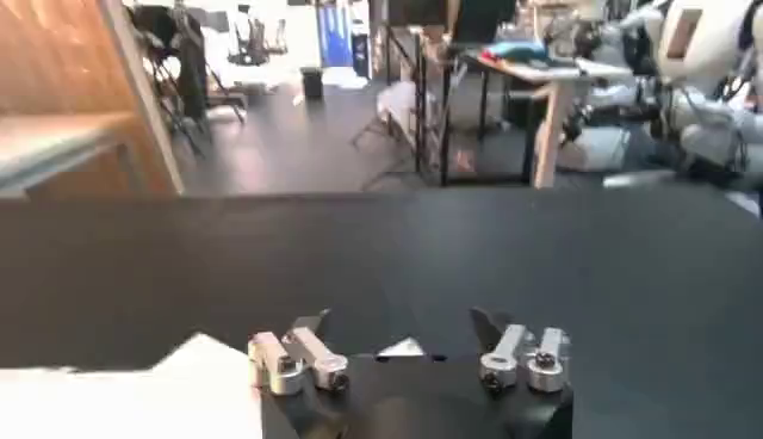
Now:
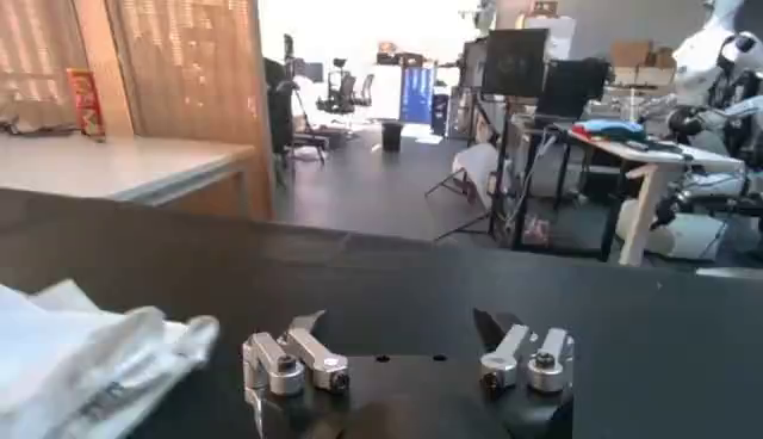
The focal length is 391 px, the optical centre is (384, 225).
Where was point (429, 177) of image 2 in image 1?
[355, 123]
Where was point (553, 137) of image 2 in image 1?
[465, 66]
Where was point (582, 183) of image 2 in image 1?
[504, 110]
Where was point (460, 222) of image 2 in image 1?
[389, 165]
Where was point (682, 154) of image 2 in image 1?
[578, 69]
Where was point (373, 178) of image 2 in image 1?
[298, 131]
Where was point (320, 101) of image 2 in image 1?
[230, 55]
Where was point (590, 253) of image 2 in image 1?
[513, 178]
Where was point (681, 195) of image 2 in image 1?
[584, 109]
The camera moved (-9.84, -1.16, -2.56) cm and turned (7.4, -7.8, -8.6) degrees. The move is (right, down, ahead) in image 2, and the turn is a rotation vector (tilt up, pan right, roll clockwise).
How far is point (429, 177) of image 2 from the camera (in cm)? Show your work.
In image 1: (355, 123)
Lens distortion: small
Without the rotation = (355, 123) rotated by (-7.4, 7.8, 8.6) degrees = (420, 176)
Shift in x = 420 - 429 = -9 px, too small to triangulate
Estimated depth ≈ 411.4 cm
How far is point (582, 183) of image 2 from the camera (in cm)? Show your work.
In image 1: (504, 110)
Lens distortion: small
Without the rotation = (504, 110) rotated by (-7.4, 7.8, 8.6) degrees = (574, 182)
Shift in x = 574 - 582 = -8 px, too small to triangulate
Estimated depth ≈ 375.6 cm
